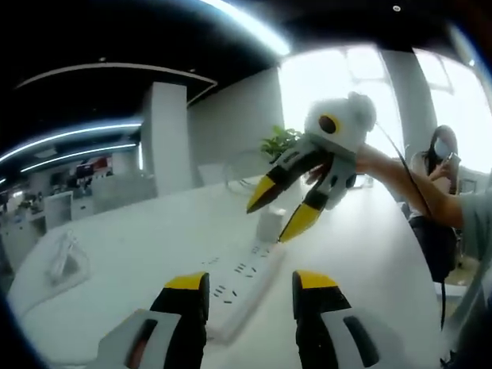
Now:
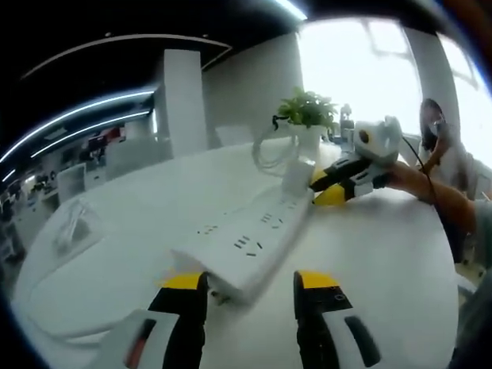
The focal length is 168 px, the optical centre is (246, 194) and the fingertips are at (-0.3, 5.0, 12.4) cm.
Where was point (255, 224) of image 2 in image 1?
[231, 273]
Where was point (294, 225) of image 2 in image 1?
[267, 273]
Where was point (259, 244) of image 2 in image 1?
[234, 292]
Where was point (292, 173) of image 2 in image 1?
[265, 222]
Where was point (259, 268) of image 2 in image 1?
[235, 315]
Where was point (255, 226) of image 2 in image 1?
[231, 275]
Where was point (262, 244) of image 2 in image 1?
[236, 292]
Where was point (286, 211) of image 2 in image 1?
[259, 260]
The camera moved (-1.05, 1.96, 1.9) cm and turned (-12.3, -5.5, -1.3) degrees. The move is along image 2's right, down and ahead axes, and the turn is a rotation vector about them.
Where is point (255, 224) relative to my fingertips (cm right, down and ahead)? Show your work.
In image 1: (231, 273)
Lens distortion: small
With the camera's turn undone = (231, 273) rotated by (12.3, 5.5, 1.3) degrees = (246, 232)
Disparity in x = 246 - 255 = -9 px, too small to triangulate
Depth: about 17.6 cm
Right of the camera = (x - centre x) * depth / focal length = (255 - 246) * 17.6 / 168 = 0.9 cm
Down from the camera = (y - centre y) * depth / focal length = (224 - 194) * 17.6 / 168 = 3.1 cm
Offset = (right, down, depth) - fingertips = (0.9, 3.1, 17.6) - (-0.3, 5.0, 12.4) = (1.2, -1.9, 5.2) cm
If I closed now, would that point be between the fingertips? no
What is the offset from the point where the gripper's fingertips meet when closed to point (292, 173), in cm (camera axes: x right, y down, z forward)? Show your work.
In image 1: (265, 222)
Lens distortion: too large to triangulate
Depth: about 23.3 cm
Right of the camera: about 6.6 cm
Down from the camera: about -3.0 cm
Offset = (right, down, depth) - fingertips = (6.6, -3.0, 23.3) - (-0.3, 5.0, 12.4) = (6.9, -8.0, 10.9) cm
If I closed now, would that point be between the fingertips? no
